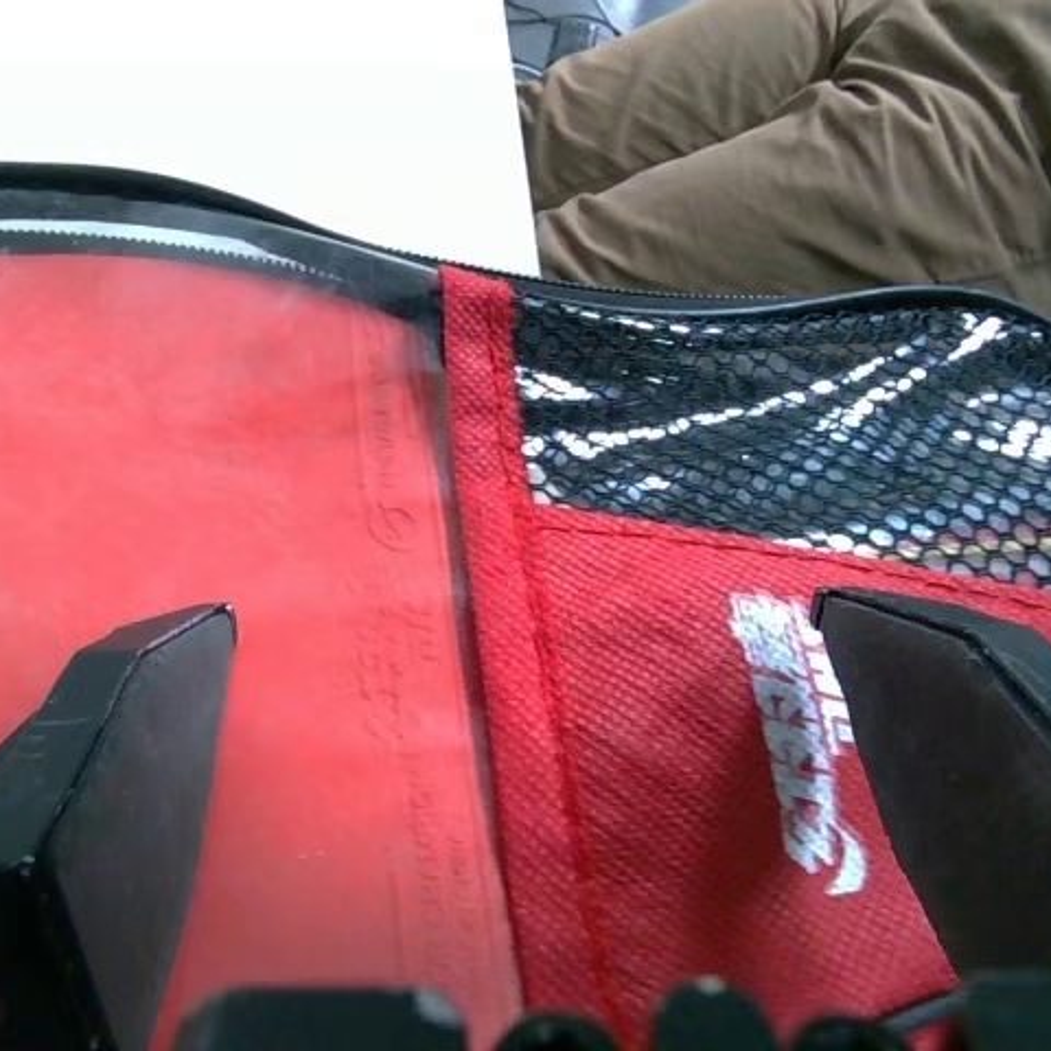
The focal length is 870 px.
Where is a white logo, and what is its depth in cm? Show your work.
Location: (800, 701)
Opposite edges: (772, 599), (843, 895)
Apparent span = sqrt((843 - 772)^2 + (895 - 599)^2) = 304 px
Actual span: about 3.7 cm
Depth = focal length * actual span / apparent span = 870 * 3.7 / 304 = 10.6 cm
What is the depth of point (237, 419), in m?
0.130
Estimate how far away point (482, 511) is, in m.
0.121
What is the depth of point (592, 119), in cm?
68.0
